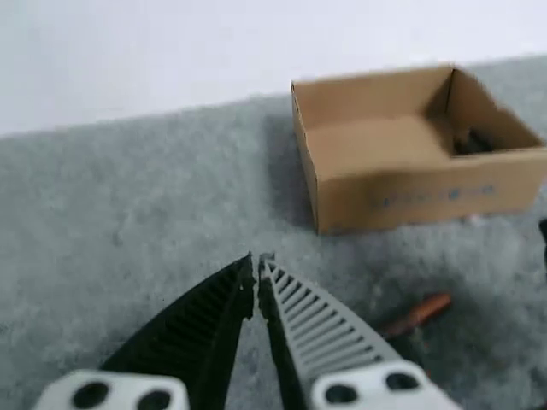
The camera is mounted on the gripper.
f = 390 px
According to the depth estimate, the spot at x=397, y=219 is 26.7 cm from the camera.
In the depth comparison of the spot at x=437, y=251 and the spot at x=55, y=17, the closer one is the spot at x=437, y=251.
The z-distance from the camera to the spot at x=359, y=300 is 22.9 cm.
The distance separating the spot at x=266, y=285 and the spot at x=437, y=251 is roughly 17.2 cm.
